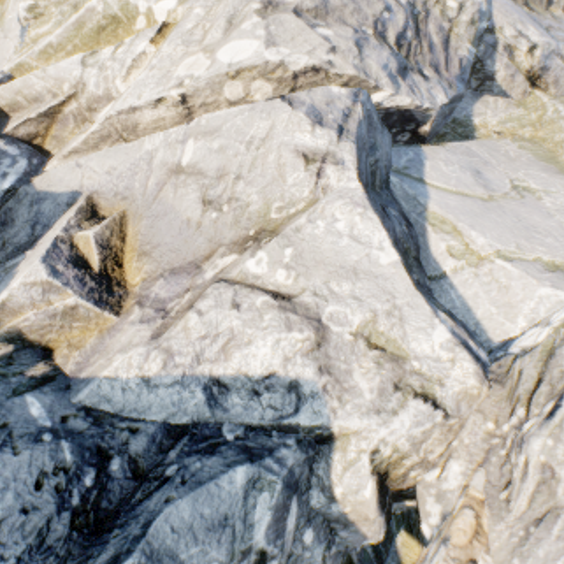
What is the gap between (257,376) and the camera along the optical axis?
6072 mm

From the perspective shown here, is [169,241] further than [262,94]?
No

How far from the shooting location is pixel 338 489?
566cm

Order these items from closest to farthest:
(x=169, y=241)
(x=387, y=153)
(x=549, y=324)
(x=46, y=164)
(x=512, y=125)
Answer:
(x=549, y=324) < (x=169, y=241) < (x=387, y=153) < (x=46, y=164) < (x=512, y=125)

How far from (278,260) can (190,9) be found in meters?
6.05

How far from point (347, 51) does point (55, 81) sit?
5.91 m

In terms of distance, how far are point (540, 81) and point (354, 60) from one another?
9.41 meters

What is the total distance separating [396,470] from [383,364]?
97 cm

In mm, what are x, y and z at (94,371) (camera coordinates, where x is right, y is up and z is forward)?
(-2181, -999, 6480)

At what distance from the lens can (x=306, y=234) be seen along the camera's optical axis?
6769mm

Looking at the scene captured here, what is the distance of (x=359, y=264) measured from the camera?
6.55m

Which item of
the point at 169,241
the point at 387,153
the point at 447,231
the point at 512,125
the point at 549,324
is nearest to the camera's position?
the point at 549,324

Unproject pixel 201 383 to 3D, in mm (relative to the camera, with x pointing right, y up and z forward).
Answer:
(-886, -1035, 6133)

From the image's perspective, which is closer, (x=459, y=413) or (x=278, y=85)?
(x=459, y=413)

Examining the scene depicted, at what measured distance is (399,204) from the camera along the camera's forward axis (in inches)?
382

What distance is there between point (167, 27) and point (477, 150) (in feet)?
23.0

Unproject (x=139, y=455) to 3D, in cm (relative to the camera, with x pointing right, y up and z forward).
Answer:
(-141, -164, 564)

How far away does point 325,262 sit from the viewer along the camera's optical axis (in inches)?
259

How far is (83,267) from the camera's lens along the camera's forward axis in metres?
7.71

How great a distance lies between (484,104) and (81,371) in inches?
511

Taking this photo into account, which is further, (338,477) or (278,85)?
(278,85)

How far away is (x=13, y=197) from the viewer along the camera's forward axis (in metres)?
9.81

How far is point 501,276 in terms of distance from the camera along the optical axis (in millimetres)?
8337
